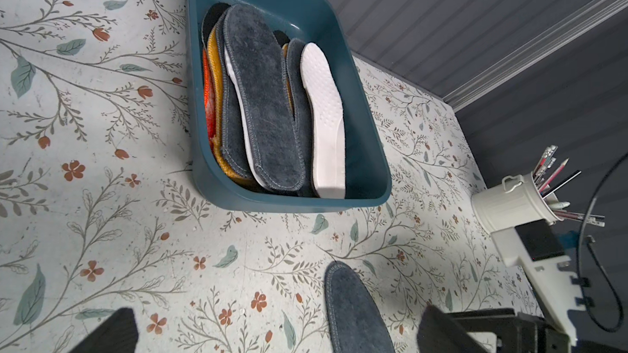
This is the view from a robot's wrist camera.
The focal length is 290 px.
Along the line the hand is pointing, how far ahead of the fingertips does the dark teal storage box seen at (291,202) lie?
0.146 m
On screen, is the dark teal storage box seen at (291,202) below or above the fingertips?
Above
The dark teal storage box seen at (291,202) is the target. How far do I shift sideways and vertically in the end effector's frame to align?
Right 0.014 m, down 0.057 m
